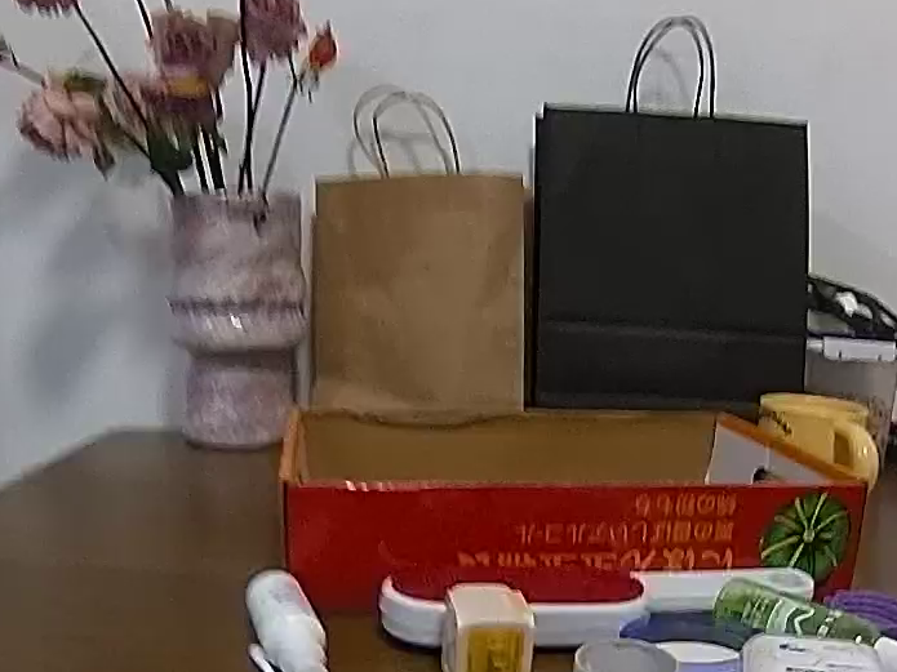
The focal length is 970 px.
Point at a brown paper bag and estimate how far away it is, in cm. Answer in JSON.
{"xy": [420, 257], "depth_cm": 89.1}
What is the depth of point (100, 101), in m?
0.792
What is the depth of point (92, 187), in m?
0.991
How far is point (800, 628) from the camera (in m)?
0.401
